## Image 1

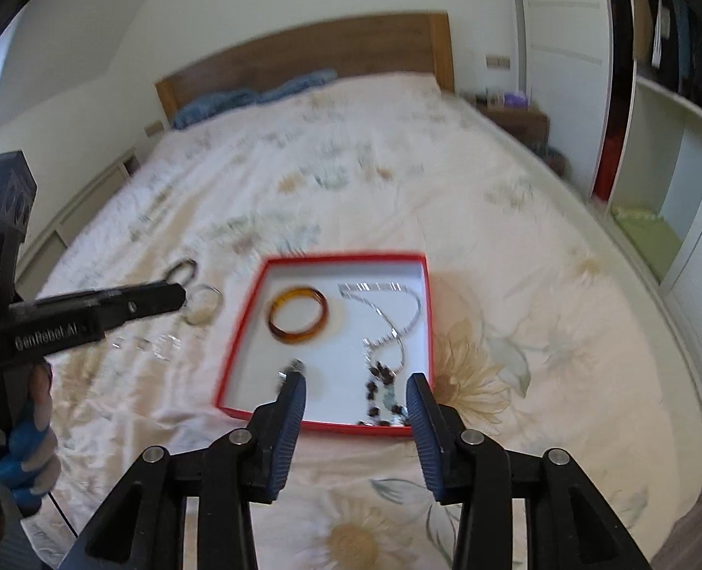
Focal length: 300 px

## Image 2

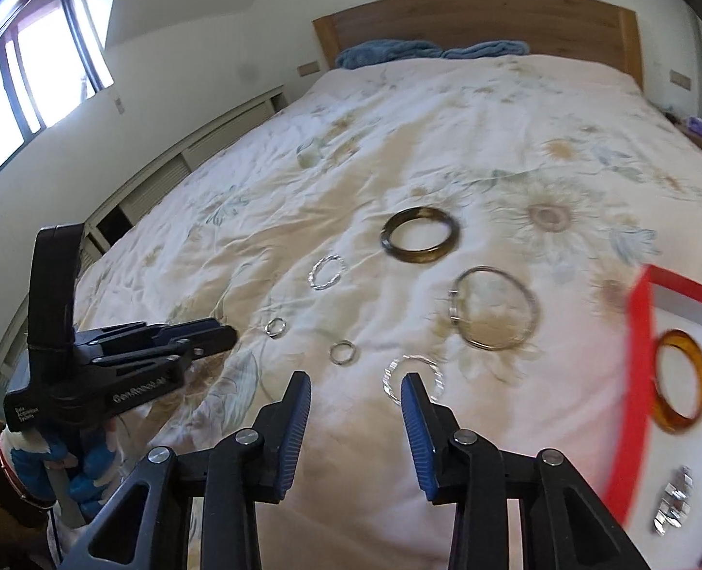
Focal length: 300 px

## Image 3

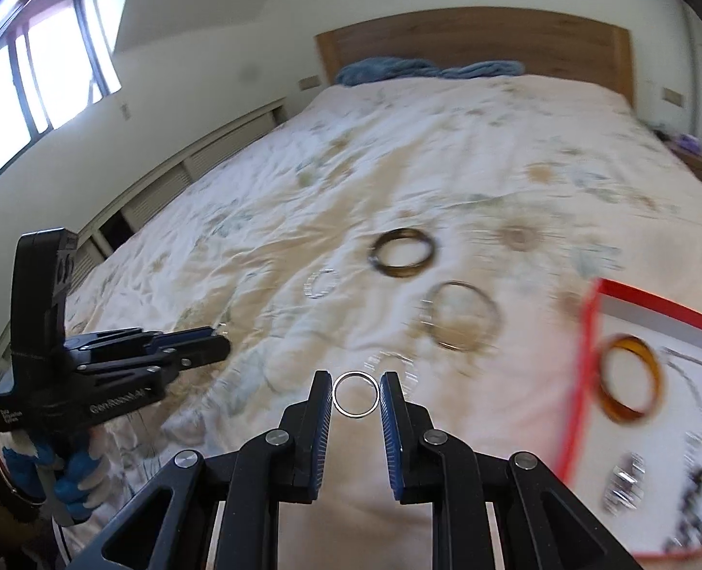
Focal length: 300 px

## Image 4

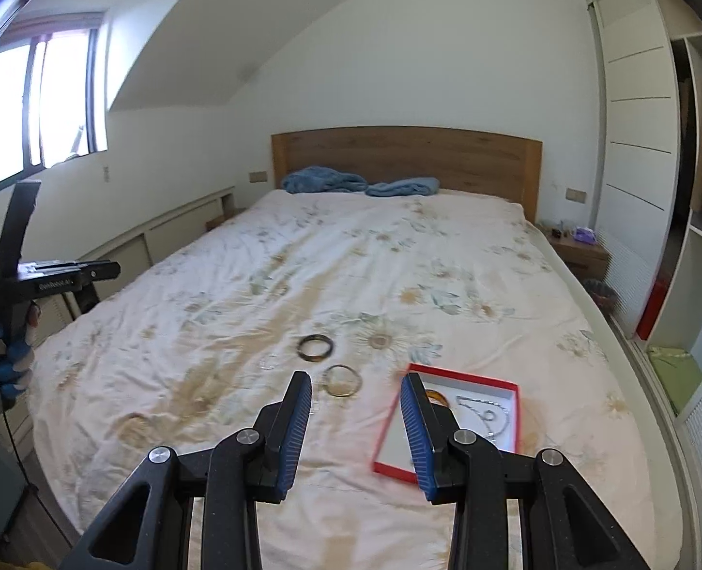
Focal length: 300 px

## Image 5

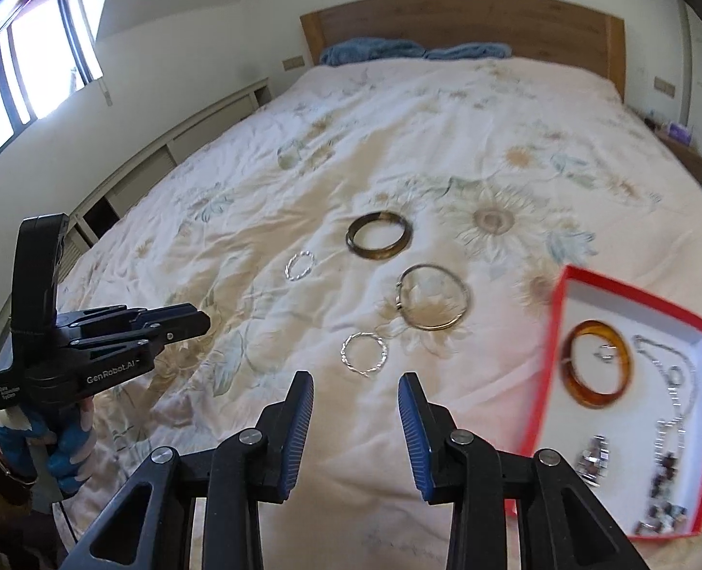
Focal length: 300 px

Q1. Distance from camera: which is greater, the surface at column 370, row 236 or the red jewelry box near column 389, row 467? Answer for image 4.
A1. the surface at column 370, row 236

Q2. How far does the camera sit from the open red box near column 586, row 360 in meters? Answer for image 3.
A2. 0.160 metres

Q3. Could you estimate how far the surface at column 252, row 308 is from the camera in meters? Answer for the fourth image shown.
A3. 0.750 metres

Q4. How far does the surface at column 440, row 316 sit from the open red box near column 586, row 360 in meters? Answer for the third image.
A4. 0.134 metres

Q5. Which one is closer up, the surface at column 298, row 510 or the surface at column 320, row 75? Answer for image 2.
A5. the surface at column 298, row 510

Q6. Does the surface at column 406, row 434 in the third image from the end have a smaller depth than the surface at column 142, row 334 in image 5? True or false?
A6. true

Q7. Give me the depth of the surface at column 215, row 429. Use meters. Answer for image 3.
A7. 0.225 metres

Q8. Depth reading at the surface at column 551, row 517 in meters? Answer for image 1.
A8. 0.040 metres

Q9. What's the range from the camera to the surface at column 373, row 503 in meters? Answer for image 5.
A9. 0.167 metres

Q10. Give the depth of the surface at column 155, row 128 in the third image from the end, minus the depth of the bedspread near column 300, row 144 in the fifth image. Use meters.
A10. 0.550 metres

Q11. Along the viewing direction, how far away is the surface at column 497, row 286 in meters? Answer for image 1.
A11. 0.322 metres

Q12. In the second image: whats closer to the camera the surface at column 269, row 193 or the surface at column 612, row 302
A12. the surface at column 612, row 302

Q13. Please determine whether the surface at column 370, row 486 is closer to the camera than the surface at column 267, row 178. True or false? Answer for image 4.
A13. true

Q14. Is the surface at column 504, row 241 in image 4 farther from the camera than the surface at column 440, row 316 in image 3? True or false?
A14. true

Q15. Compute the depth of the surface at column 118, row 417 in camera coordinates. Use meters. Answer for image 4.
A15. 0.399 metres

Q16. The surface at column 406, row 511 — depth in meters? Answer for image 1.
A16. 0.188 metres

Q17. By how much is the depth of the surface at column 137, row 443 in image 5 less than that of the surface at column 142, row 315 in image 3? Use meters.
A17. 0.153 metres

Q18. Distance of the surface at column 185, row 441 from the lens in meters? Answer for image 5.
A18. 0.223 metres

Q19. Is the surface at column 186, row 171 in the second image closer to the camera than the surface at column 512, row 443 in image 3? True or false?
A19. false

